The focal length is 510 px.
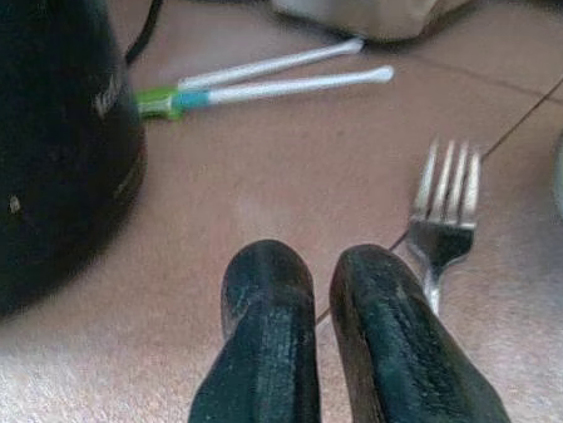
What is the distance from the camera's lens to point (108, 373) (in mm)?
157

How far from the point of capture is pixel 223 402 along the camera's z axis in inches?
2.37

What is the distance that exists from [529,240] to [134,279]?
146 mm

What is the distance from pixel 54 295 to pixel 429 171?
15.3 centimetres

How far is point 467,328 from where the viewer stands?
6.18 inches

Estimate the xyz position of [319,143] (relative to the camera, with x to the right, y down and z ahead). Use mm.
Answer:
(17, -31, 237)

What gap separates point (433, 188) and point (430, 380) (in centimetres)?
15.5

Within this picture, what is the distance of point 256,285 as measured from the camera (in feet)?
0.283

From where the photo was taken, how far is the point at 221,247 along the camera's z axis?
0.193 meters

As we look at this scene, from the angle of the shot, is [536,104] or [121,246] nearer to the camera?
[121,246]

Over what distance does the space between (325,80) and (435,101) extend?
57mm

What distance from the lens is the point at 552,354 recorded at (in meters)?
0.147

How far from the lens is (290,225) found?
0.199 m

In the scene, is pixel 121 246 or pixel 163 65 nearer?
pixel 121 246

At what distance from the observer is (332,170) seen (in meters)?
0.221

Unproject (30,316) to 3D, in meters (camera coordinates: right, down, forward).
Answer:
(-0.089, 0.037, 0.177)

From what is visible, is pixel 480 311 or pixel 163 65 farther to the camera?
pixel 163 65

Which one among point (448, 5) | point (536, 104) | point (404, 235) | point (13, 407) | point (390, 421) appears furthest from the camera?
point (448, 5)

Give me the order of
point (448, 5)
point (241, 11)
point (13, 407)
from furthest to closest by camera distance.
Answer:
point (241, 11), point (448, 5), point (13, 407)

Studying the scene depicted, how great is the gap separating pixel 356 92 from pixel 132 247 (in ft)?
0.469

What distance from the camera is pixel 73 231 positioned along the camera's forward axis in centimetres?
17.4

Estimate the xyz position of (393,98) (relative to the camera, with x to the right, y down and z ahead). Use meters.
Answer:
(0.057, -0.058, 0.260)

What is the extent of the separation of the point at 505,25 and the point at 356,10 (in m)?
0.098
